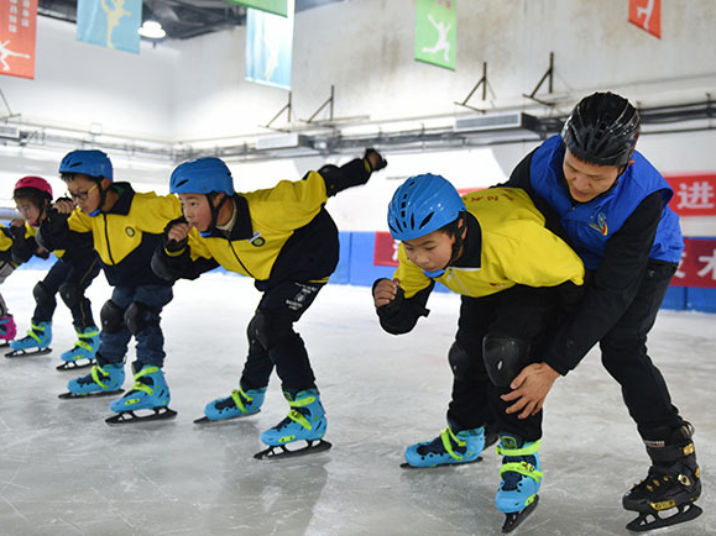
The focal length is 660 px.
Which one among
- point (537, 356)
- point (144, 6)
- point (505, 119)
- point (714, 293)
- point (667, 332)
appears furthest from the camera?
point (144, 6)

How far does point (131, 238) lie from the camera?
3.63 meters

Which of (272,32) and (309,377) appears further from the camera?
(272,32)

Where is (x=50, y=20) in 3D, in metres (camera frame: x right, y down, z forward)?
(-8.26, -6.65, 17.70)

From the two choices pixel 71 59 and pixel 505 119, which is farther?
pixel 71 59

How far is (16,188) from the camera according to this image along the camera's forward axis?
438 cm

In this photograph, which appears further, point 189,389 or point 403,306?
point 189,389

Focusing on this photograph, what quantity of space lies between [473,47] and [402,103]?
6.70 ft

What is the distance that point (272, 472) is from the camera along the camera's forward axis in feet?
8.63

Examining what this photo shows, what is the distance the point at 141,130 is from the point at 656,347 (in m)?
17.1

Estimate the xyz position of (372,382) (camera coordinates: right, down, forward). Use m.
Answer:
(0.10, 0.76, 4.36)

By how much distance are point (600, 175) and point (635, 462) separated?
1.52 m

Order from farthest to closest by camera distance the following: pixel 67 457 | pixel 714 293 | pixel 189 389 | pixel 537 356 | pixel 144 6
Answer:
pixel 144 6 → pixel 714 293 → pixel 189 389 → pixel 67 457 → pixel 537 356

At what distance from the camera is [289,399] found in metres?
2.96

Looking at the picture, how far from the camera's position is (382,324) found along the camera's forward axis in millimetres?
2319

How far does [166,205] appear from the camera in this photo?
3.77 m

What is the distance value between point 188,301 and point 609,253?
328 inches

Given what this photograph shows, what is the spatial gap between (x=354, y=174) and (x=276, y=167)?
14.7 m

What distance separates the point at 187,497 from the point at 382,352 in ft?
11.1

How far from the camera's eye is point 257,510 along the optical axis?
7.27ft

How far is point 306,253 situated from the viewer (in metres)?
3.08

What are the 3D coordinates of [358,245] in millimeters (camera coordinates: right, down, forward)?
(2, -505, 14462)

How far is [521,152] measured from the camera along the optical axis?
13.1 metres
